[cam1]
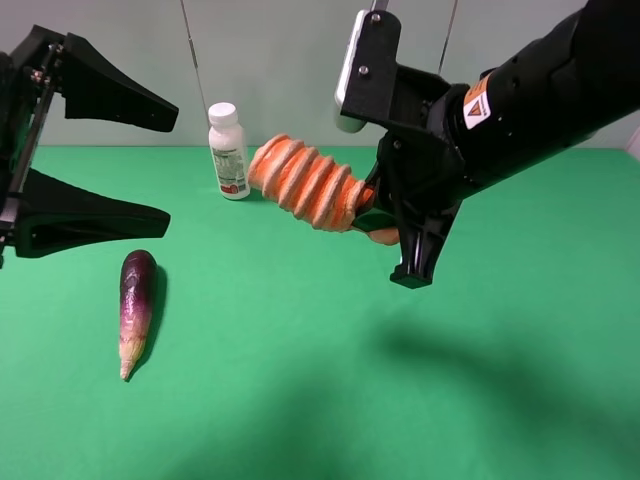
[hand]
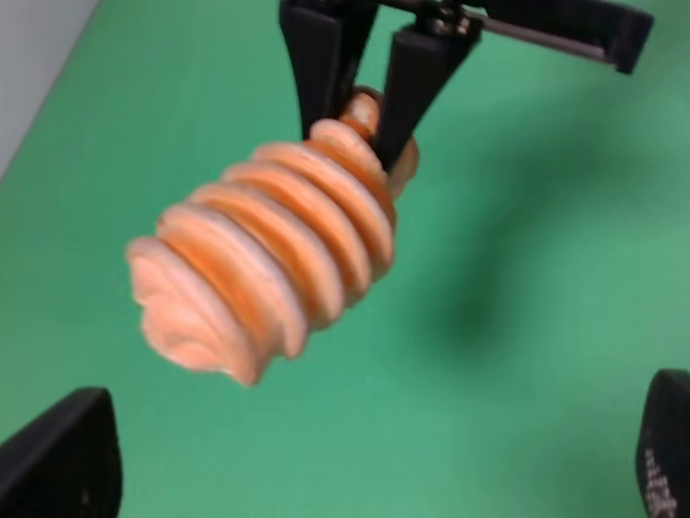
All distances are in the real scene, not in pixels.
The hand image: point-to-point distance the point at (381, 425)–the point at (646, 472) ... 22.0 centimetres.
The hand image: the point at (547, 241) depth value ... 36.5 centimetres.
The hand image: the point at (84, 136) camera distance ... 50.0 centimetres.
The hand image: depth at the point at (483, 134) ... 41.3 centimetres.
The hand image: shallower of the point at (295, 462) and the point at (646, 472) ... The point at (646, 472).
